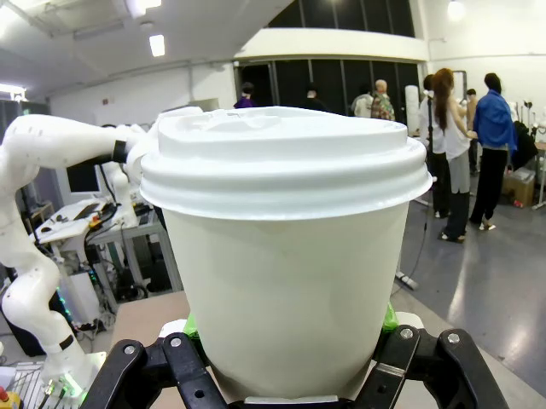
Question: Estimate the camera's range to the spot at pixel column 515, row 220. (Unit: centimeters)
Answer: Approximately 297.7cm

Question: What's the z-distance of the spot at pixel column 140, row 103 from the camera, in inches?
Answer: Approximately 222.0in

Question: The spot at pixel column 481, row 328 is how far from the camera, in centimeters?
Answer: Approximately 162.3cm

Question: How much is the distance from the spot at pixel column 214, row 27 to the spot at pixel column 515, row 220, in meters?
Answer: Approximately 4.549m

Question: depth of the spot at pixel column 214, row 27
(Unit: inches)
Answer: Approximately 140.0in

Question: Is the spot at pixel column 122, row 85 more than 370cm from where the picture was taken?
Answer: Yes

